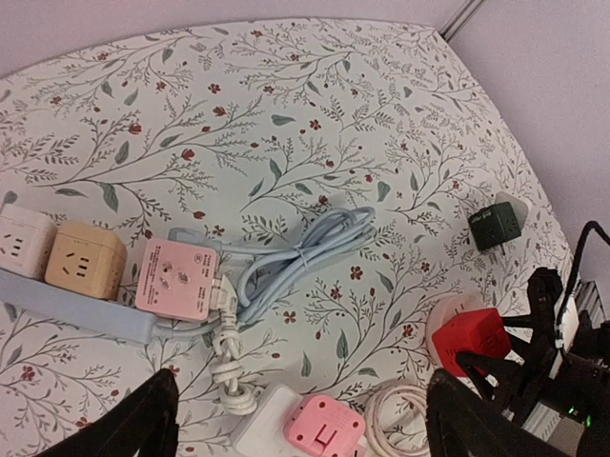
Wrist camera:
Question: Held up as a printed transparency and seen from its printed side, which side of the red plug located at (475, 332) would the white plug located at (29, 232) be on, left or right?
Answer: left

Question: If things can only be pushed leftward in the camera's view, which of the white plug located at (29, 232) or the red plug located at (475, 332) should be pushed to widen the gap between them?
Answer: the white plug

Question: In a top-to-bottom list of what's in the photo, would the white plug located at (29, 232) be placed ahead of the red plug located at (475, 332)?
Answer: yes

